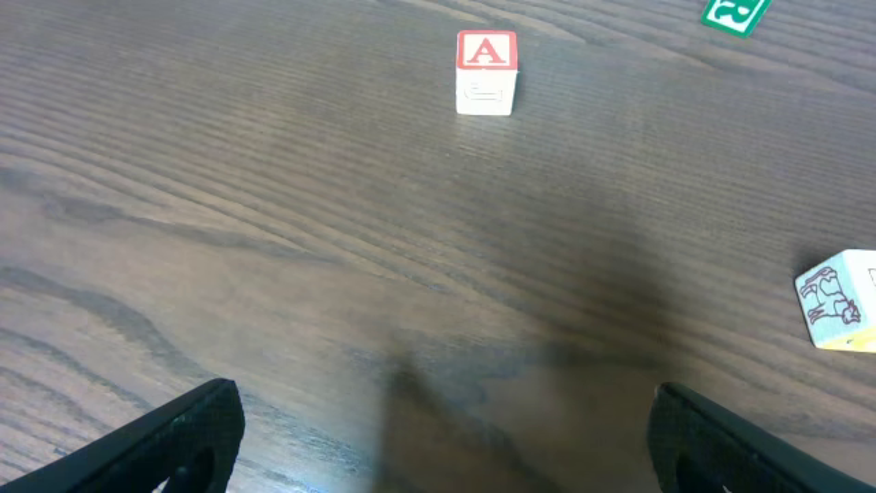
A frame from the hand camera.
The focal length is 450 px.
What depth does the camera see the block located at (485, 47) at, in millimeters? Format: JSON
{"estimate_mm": 222}
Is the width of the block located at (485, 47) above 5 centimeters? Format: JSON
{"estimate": false}
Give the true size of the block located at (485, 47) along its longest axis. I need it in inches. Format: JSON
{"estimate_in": 1.6}
